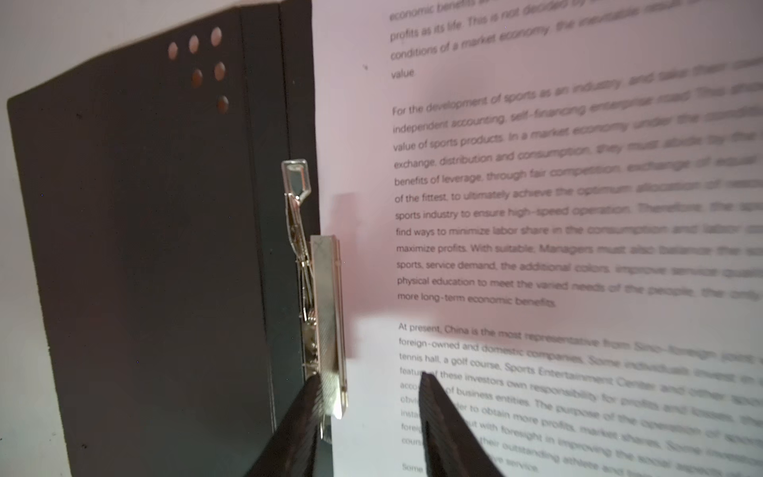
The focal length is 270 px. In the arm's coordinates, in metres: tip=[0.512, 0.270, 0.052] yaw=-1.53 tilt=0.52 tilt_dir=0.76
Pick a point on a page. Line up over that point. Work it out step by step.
Page: pixel (541, 140)
Where the gripper would land: (390, 347)
Gap right in the image: about 0.057 m
Gap up in the image: about 0.083 m
Image right, in the arm's axes = (cos(yaw), sin(yaw)) = (cos(-1.53), sin(-1.53)) = (0.041, -0.999)
Image up, in the arm's axes = (-sin(yaw), cos(yaw)) = (0.999, 0.041)
Move = gap right * image right + gap up * image up = 0.057 * (0.041, -0.999) + 0.083 * (0.999, 0.041) = (0.085, -0.054) m
Target = tip + move = (0.512, 0.270) + (0.085, -0.054) = (0.597, 0.216) m
Length of the move = sqrt(0.085^2 + (-0.054)^2) = 0.101 m
Lined up before the move (within 0.02 m)? 0.101 >= 0.02, so no
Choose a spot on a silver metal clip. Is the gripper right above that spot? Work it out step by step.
Silver metal clip: pixel (319, 260)
Where the gripper would land: (390, 347)
Gap right in the image: about -0.029 m
Gap up in the image: about 0.038 m
Image right, in the arm's axes = (cos(yaw), sin(yaw)) = (cos(-1.53), sin(-1.53)) = (0.041, -0.999)
Image up, in the arm's axes = (-sin(yaw), cos(yaw)) = (0.999, 0.041)
Move = gap right * image right + gap up * image up = -0.029 * (0.041, -0.999) + 0.038 * (0.999, 0.041) = (0.037, 0.031) m
Target = tip + move = (0.512, 0.270) + (0.037, 0.031) = (0.549, 0.301) m
Length of the move = sqrt(0.037^2 + 0.031^2) = 0.048 m
Lined up (within 0.02 m)? 0.048 >= 0.02, so no
